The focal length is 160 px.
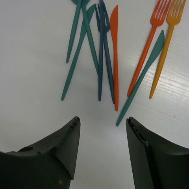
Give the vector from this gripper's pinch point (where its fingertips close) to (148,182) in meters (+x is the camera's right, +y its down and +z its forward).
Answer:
(0.018, 0.019, -0.075)

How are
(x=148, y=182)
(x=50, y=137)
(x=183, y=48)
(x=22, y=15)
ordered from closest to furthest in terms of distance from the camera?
(x=148, y=182) → (x=50, y=137) → (x=183, y=48) → (x=22, y=15)

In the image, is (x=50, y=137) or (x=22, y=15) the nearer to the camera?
(x=50, y=137)

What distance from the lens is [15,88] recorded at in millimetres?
335

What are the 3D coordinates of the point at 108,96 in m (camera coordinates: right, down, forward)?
(0.027, 0.003, 0.291)

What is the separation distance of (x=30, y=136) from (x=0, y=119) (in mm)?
78

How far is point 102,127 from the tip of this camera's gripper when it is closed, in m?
0.159

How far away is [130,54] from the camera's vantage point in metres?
0.273

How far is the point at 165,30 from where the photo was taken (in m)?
0.255

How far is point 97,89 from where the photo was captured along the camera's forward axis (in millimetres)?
294

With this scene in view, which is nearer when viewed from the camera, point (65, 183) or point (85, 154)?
point (65, 183)

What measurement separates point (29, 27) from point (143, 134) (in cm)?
31.0

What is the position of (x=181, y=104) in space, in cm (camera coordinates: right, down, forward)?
(15.5, 1.7, 26.3)

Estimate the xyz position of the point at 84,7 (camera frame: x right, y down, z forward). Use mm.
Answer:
(-18, -156, 277)

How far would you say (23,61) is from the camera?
322 millimetres

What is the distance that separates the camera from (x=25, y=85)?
0.328 metres

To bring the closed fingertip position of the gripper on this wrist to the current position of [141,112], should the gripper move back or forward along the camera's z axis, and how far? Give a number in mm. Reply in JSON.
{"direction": "forward", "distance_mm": 133}

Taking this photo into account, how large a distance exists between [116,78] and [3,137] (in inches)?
11.23

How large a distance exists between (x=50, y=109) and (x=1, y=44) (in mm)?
167

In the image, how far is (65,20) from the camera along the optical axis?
0.959ft

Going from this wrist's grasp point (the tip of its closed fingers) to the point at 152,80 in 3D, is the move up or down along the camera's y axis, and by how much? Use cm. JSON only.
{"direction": "up", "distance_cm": 5.0}

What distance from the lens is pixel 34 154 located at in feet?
0.204

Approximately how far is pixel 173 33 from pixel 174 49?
26 mm

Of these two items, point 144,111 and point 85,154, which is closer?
point 144,111

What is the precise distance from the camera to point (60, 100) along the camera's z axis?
0.314 m

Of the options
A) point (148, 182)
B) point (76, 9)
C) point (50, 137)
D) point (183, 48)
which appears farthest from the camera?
point (76, 9)

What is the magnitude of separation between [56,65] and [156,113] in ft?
0.690
